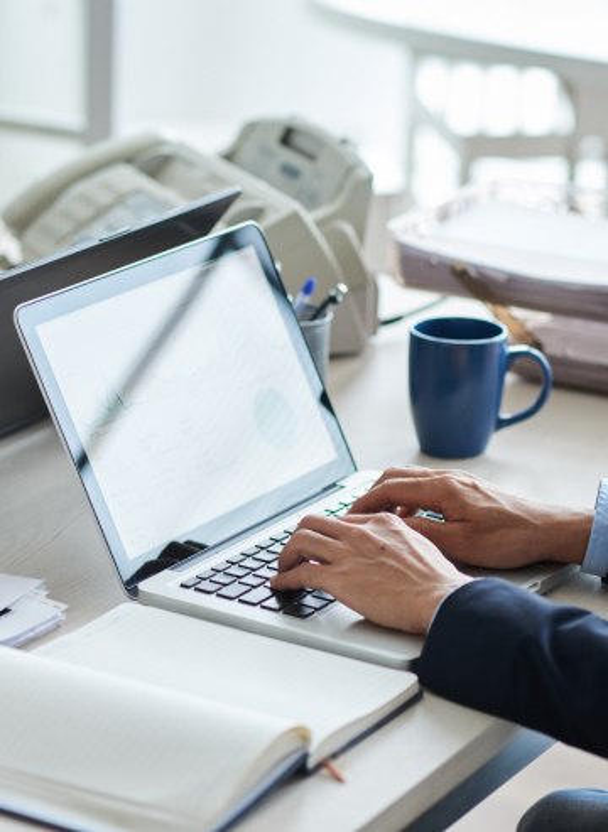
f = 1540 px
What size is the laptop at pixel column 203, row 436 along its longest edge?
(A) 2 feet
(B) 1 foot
B
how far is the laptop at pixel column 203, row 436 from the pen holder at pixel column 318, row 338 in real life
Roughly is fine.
1 foot
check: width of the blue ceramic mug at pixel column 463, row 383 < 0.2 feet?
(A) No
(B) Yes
A
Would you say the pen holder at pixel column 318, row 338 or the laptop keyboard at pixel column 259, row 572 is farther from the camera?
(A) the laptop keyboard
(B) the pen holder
B
